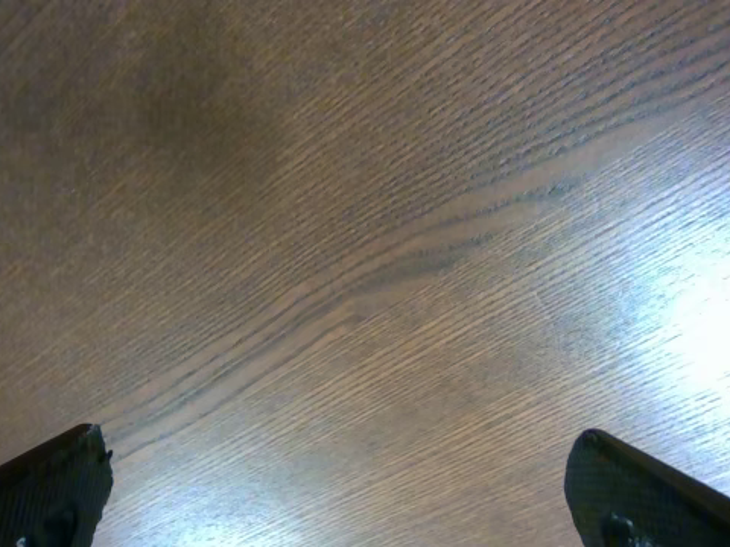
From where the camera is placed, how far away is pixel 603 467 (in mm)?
86

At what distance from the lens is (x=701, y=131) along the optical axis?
177mm

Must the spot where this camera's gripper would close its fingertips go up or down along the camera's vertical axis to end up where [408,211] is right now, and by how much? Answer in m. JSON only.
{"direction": "up", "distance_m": 0.058}

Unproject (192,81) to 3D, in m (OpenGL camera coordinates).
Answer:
(-0.066, 0.074, -0.184)

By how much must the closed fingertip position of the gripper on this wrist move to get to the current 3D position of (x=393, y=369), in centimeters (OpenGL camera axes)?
(1.7, -0.7, -11.9)

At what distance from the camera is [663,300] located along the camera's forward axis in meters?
0.20

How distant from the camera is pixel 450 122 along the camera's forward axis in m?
0.18

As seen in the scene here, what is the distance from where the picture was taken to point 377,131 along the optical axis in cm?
18.5

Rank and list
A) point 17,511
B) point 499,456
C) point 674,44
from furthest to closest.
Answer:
point 499,456, point 674,44, point 17,511

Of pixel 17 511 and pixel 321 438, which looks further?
pixel 321 438

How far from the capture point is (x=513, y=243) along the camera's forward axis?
0.19 metres

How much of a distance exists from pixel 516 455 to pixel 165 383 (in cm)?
16.3

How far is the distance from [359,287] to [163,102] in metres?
0.11

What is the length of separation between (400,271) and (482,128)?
2.45 inches

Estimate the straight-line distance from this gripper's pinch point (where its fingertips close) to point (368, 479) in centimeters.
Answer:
15.2

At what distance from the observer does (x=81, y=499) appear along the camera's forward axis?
8.2cm

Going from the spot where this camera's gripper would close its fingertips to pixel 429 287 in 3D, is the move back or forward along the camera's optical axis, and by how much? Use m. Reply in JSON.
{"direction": "forward", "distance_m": 0.107}

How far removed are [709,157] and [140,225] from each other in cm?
21.9

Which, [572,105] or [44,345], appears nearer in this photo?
[572,105]

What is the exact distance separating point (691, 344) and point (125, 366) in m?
0.24

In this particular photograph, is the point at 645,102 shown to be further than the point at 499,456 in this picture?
No

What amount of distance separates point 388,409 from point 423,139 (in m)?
0.12

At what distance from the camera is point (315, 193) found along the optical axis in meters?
0.19

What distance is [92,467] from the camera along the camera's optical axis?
86 mm

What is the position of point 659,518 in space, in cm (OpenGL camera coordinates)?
(4.2, -3.5, -7.2)

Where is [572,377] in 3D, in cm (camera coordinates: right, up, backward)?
(8.6, -4.3, -20.9)

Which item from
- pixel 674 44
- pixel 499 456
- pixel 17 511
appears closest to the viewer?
pixel 17 511
